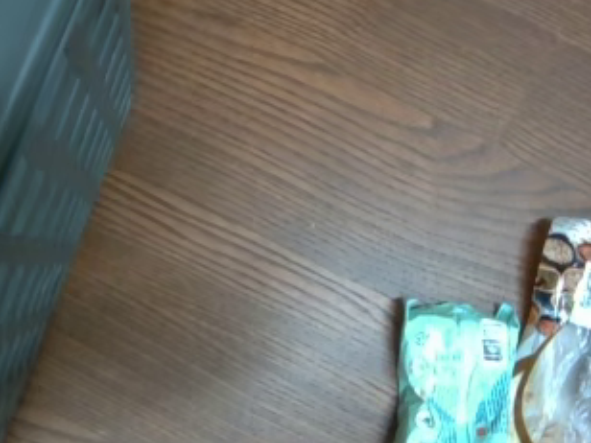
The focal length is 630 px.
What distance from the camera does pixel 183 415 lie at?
393mm

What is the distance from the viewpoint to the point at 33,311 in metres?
0.314

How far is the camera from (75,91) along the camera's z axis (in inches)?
9.39

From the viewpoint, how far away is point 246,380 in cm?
39.9

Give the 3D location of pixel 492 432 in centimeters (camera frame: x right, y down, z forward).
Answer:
(12.2, 13.2, 38.7)

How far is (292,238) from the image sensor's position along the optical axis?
41.1 centimetres

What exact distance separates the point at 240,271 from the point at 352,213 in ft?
0.271

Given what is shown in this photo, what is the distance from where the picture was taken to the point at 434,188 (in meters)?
0.425

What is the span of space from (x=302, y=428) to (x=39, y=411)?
0.171 m

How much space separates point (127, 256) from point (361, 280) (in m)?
0.154

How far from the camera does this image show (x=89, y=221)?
1.307ft

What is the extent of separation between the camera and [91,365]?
390 millimetres

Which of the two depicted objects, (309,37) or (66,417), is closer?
(66,417)

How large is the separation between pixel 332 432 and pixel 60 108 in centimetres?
27.4

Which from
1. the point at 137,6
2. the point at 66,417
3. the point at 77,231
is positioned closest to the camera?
the point at 77,231

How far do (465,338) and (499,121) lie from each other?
0.149 metres

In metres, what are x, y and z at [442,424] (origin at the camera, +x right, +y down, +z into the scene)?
(0.090, 0.126, 0.382)

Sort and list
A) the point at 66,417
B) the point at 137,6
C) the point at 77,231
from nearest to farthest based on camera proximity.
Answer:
the point at 77,231, the point at 66,417, the point at 137,6

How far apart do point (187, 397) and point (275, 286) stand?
0.303 feet

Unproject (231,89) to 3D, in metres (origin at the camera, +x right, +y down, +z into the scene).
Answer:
(-0.043, -0.086, 0.417)

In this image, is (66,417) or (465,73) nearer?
(66,417)

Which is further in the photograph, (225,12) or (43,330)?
(225,12)

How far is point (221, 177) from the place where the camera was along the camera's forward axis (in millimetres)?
410
